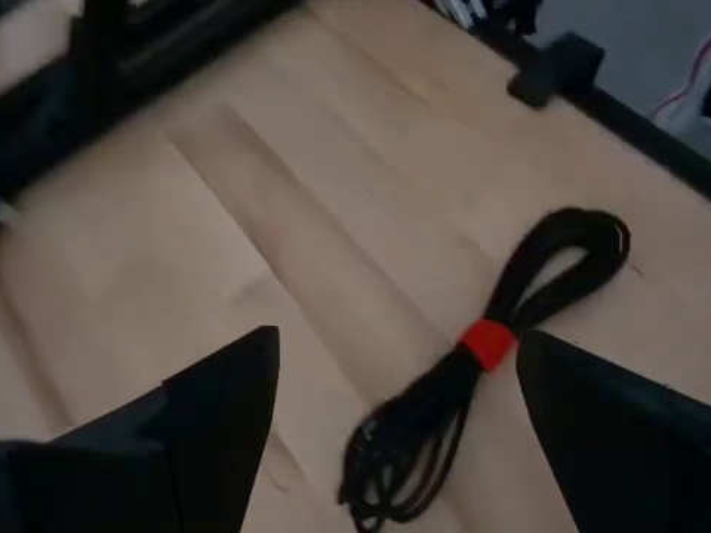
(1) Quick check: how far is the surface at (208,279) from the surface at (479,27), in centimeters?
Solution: 24.3
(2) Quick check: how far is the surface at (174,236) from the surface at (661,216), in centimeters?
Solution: 27.6
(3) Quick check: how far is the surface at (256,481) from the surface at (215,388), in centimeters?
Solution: 17.7
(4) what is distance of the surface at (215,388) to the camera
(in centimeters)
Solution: 7.3
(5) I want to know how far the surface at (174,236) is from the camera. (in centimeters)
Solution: 29.5
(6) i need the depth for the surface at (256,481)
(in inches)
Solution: 8.9
